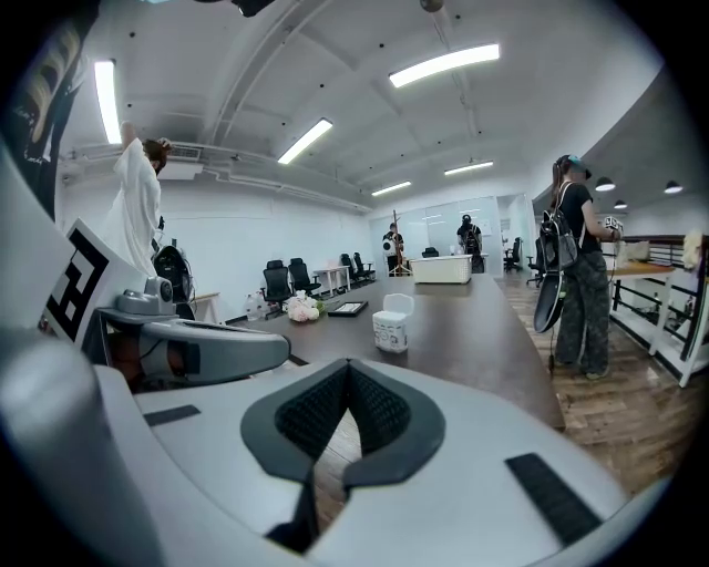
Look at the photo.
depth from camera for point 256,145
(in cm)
268.9 cm.
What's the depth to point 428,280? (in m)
0.966 m.
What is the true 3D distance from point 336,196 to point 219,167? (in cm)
321.8 cm.
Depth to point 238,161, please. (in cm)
270.3 cm.
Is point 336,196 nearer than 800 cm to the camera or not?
Yes.
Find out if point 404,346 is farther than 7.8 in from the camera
Yes.
